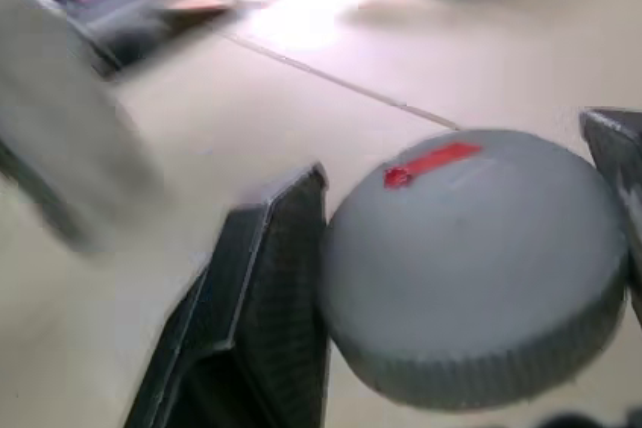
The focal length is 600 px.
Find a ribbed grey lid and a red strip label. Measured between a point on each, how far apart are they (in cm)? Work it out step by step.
Ribbed grey lid: at (475, 278), depth ≈ 7.7 cm
Red strip label: at (398, 176), depth ≈ 9.8 cm
Difference across the image ≈ 1.5 cm
Depth difference = 9.8 - 7.7 = 2.1 cm
Total distance = sqrt(difference across the image^2 + depth difference^2) = sqrt(1.5^2 + 2.1^2) = 2.6 cm
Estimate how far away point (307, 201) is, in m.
0.10
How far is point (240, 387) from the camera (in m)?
0.06
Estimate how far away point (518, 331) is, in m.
0.07
